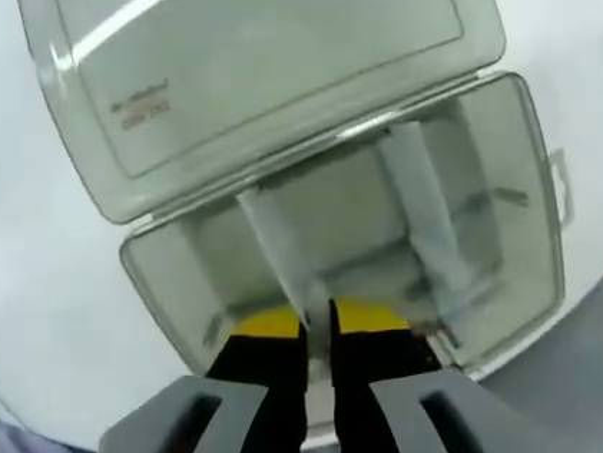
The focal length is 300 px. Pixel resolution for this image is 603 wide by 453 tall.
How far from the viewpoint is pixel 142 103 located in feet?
0.285

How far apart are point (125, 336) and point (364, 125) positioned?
0.184 metres

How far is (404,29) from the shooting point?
0.271 feet

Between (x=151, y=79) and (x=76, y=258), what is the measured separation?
13.0 centimetres

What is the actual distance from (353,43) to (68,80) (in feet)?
0.336

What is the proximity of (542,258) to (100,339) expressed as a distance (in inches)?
11.50

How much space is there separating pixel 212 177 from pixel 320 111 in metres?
0.040

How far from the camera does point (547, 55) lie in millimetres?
118

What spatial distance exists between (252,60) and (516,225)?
161mm

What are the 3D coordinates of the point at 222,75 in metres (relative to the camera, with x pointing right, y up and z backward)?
(-0.026, 0.047, -0.086)

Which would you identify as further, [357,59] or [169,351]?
[169,351]

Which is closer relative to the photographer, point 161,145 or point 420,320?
point 161,145

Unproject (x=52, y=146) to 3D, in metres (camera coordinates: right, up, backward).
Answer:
(-0.149, 0.038, -0.131)

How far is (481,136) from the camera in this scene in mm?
130

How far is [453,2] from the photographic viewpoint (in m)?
0.077

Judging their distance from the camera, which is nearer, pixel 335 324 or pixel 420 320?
pixel 335 324

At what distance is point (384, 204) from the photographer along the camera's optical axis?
0.139 m

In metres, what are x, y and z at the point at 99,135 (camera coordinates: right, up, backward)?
(-0.072, 0.028, -0.087)

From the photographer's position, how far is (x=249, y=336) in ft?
0.290

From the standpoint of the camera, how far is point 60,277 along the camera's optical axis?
0.153 metres

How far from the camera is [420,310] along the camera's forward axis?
0.156 metres
